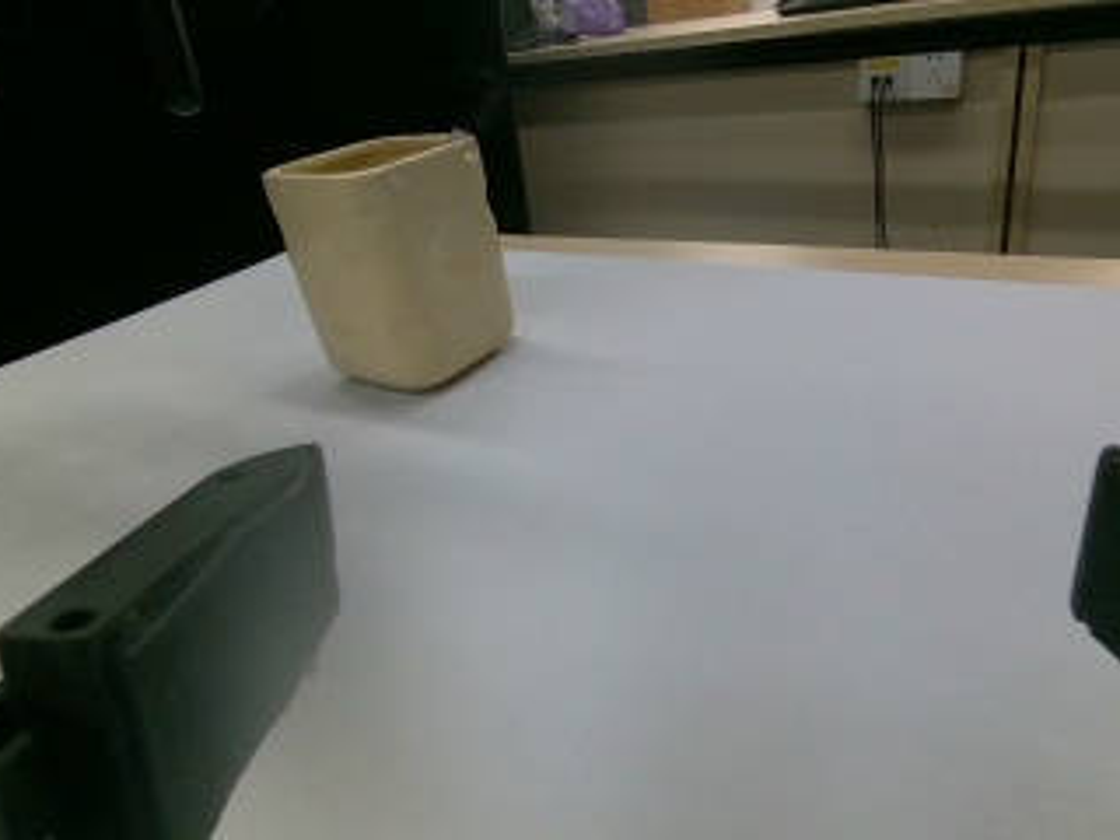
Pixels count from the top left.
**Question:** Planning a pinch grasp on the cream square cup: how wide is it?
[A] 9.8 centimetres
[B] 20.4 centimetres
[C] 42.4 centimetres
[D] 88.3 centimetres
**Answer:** A

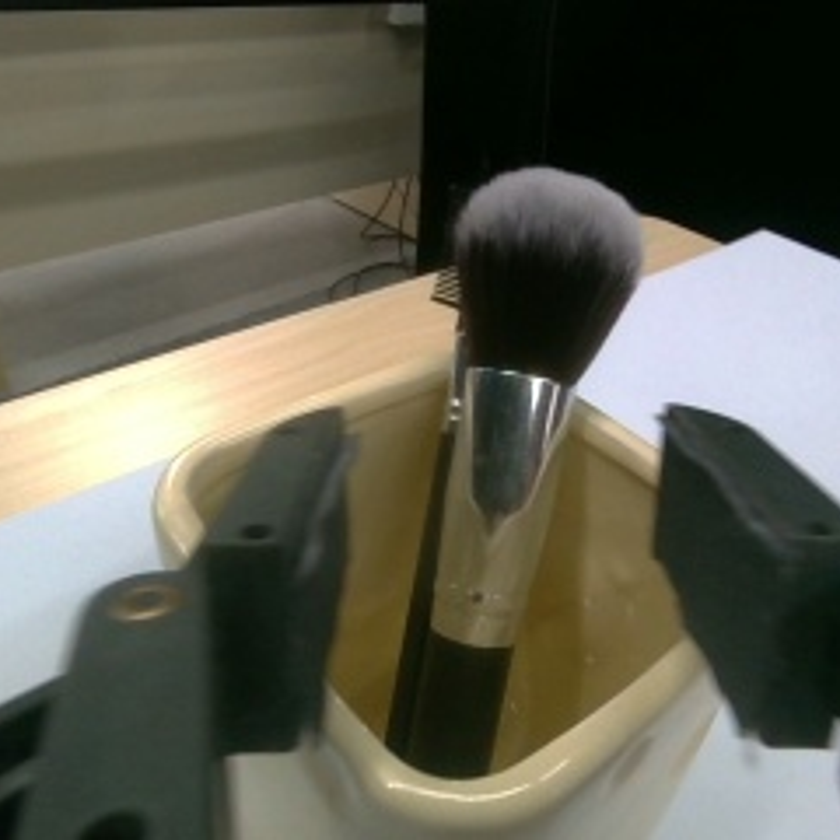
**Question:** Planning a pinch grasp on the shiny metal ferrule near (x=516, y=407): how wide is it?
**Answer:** 1.9 centimetres

